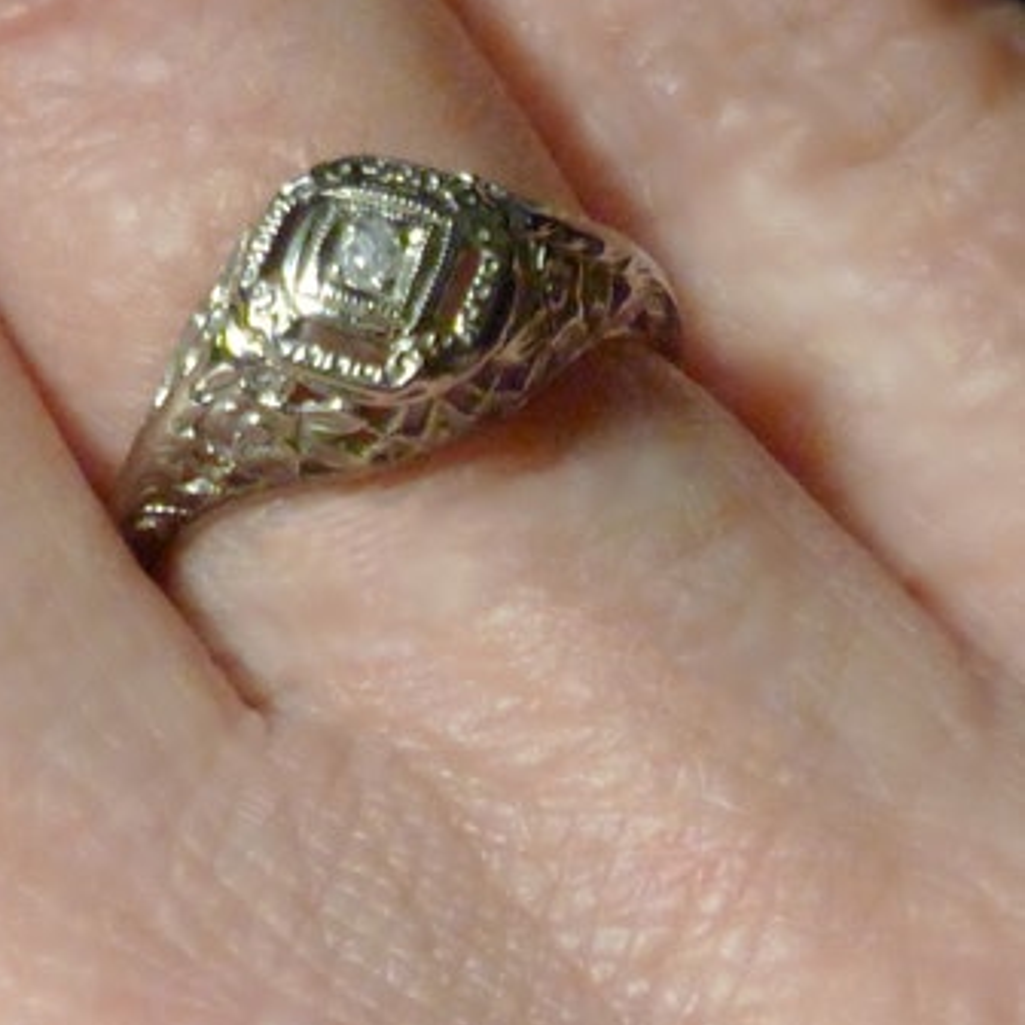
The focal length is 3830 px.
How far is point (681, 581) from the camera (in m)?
0.13
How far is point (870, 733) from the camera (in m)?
0.13
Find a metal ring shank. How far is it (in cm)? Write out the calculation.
Location: (343, 428)
Edge pixels: (123, 477), (654, 263)
Size in the image = √((654 - 123)² + (477 - 263)²) = 573 px
Physical size ≈ 1.9 cm
Depth = focal length × physical size / size in the image = 3830 × 1.9 / 573 = 12.7 cm
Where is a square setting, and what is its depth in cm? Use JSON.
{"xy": [364, 260], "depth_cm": 12.8}
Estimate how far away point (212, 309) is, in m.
0.13
